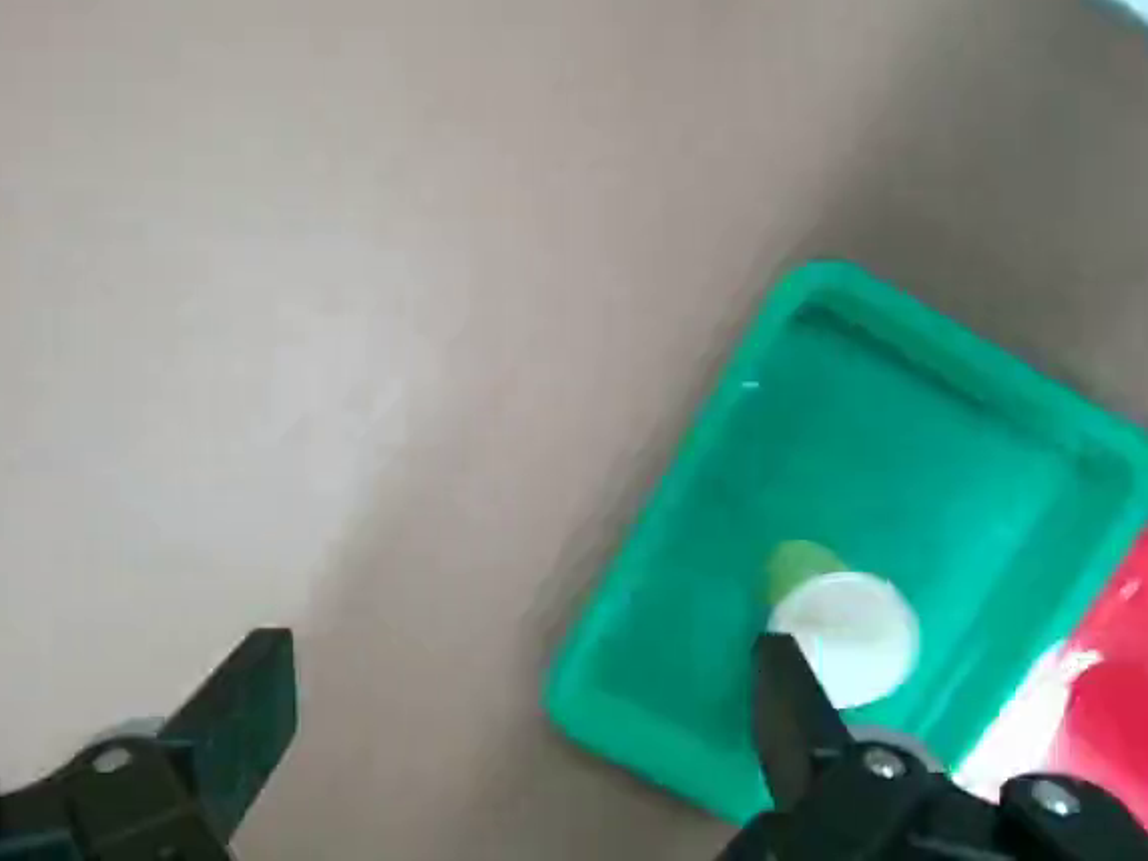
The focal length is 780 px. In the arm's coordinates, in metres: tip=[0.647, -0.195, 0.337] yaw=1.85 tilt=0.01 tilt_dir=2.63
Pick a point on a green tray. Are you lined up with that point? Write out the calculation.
Green tray: pixel (868, 428)
Spot straight below the gripper: (562, 408)
Error right in the picture: about 0.181 m
Error up in the picture: about -0.009 m
Picture right, in the arm's axes = (cos(yaw), sin(yaw)) = (cos(1.85), sin(1.85)) = (-0.276, 0.961)
Picture up, in the arm's axes = (-sin(yaw), cos(yaw)) = (-0.961, -0.276)
Move = error right * picture right + error up * picture up = 0.181 * (-0.276, 0.961) + (-0.009) * (-0.961, -0.276) = (-0.041, 0.176) m
Target = tip + move = (0.647, -0.195) + (-0.041, 0.176) = (0.606, -0.019) m
Distance to move = sqrt((-0.041)^2 + 0.176^2) = 0.181 m
Lined up (within 0.02 m)? 0.181 >= 0.02, so no
